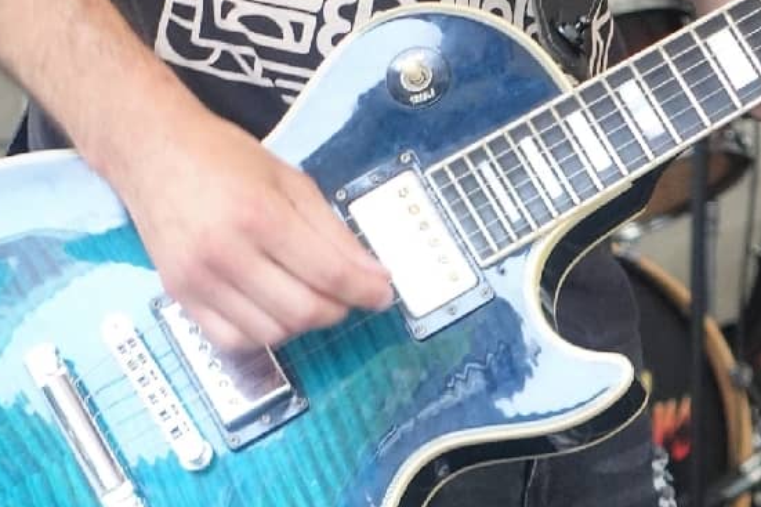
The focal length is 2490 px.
Question: Length of the chrome pickup cover at (415, 246), in centimeters? No need to be exact.
Answer: Approximately 7 cm.

Question: For a two-finger grasp, how wide is the chrome pickup cover at (415, 246), in centimeters? No need to be exact.
Answer: Approximately 3 cm.

Question: The chrome pickup cover at (415, 246) — depth, in centimeters? No need to be exact.
Answer: Approximately 112 cm.

